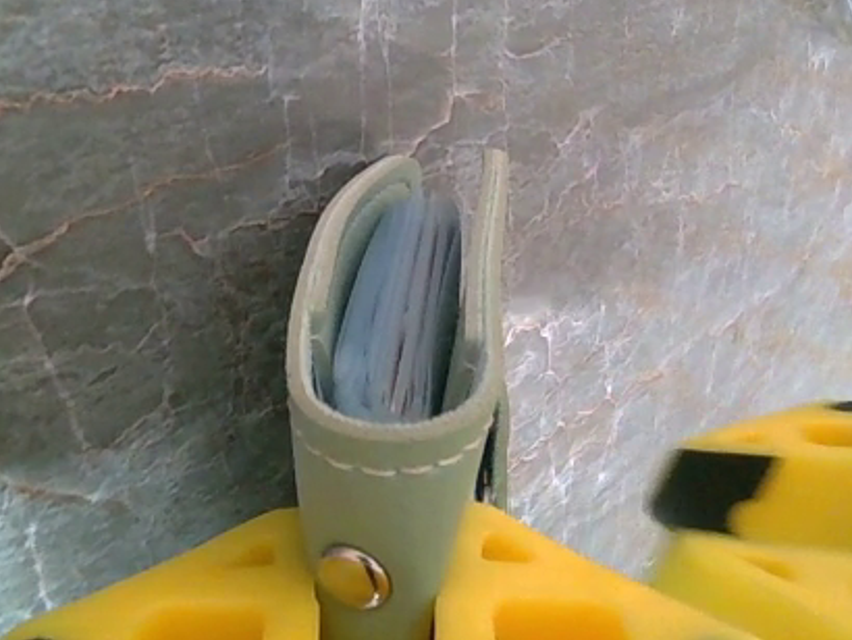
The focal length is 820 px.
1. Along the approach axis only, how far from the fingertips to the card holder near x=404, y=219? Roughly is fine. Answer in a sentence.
The fingertips would draw even with the card holder near x=404, y=219 after a forward move of 0.03m.
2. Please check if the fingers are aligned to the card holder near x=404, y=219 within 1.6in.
yes
